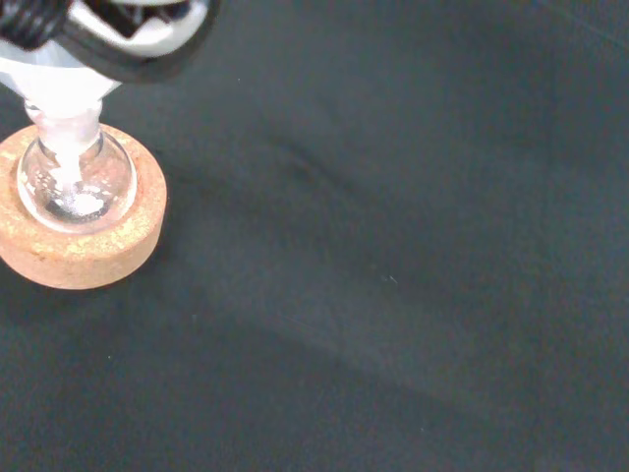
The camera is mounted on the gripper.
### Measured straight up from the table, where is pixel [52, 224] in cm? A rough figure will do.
3

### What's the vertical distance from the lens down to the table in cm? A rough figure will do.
28

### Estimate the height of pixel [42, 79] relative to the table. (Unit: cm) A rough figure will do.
13

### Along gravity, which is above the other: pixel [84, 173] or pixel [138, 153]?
pixel [84, 173]

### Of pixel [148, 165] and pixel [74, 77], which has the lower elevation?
pixel [148, 165]

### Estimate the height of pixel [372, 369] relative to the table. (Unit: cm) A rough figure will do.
0

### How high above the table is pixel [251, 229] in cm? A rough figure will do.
0

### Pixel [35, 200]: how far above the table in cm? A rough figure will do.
4

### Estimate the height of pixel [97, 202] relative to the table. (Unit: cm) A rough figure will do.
4

